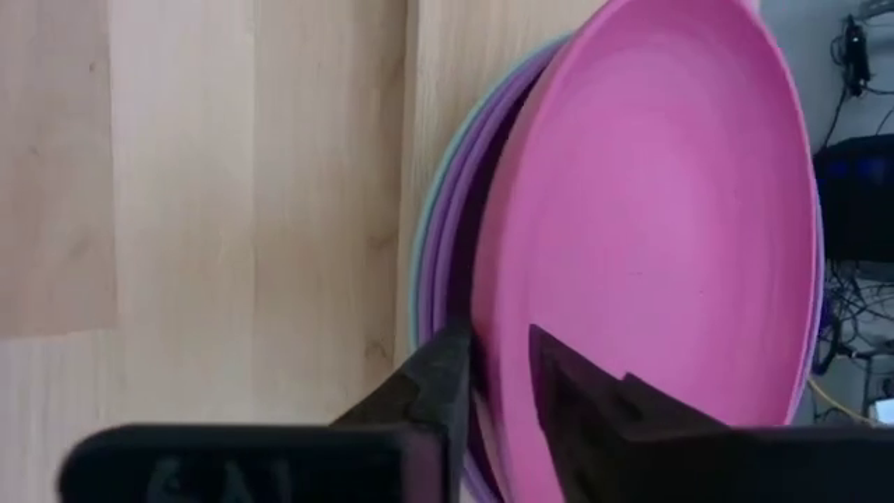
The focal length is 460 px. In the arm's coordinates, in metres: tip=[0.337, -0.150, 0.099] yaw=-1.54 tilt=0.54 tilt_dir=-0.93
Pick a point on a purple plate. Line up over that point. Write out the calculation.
Purple plate: at (446, 266)
Spot straight below the gripper: (492, 331)
Gap right in the image ~ -0.008 m
Gap up in the image ~ 0.015 m
Image right, in the arm's axes = (cos(yaw), sin(yaw)) = (cos(-1.54), sin(-1.54)) = (0.031, -1.000)
Image up, in the arm's axes = (-sin(yaw), cos(yaw)) = (1.000, 0.031)
Move = gap right * image right + gap up * image up = -0.008 * (0.031, -1.000) + 0.015 * (1.000, 0.031) = (0.015, 0.008) m
Goal = tip + move = (0.337, -0.150) + (0.015, 0.008) = (0.352, -0.142) m
Length of the move = sqrt(0.015**2 + 0.008**2) = 0.017 m
Lined up already (within 0.02 m)? 0.017 < 0.02, so yes
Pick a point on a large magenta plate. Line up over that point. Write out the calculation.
Large magenta plate: at (657, 239)
Spot straight below the gripper: (492, 331)
Gap right in the image ~ 0.088 m
Gap up in the image ~ 0.020 m
Image right, in the arm's axes = (cos(yaw), sin(yaw)) = (cos(-1.54), sin(-1.54)) = (0.031, -1.000)
Image up, in the arm's axes = (-sin(yaw), cos(yaw)) = (1.000, 0.031)
Move = gap right * image right + gap up * image up = 0.088 * (0.031, -1.000) + 0.020 * (1.000, 0.031) = (0.023, -0.087) m
Goal = tip + move = (0.337, -0.150) + (0.023, -0.087) = (0.360, -0.237) m
Length of the move = sqrt(0.023**2 + (-0.087)**2) = 0.090 m
Lined up already (within 0.02 m)? 0.090 >= 0.02, so no
